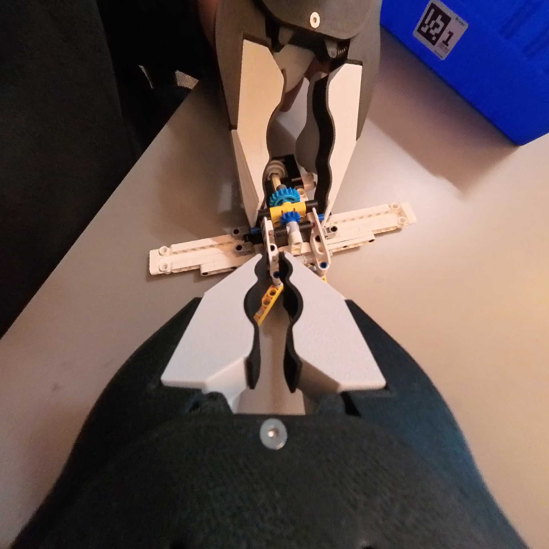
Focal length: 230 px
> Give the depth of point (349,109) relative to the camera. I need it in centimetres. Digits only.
14.8
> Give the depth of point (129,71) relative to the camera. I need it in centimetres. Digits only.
26.6
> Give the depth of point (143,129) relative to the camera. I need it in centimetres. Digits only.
27.4
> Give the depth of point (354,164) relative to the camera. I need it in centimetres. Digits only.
22.1
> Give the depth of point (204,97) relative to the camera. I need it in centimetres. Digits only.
22.3
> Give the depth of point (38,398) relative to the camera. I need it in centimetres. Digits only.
19.1
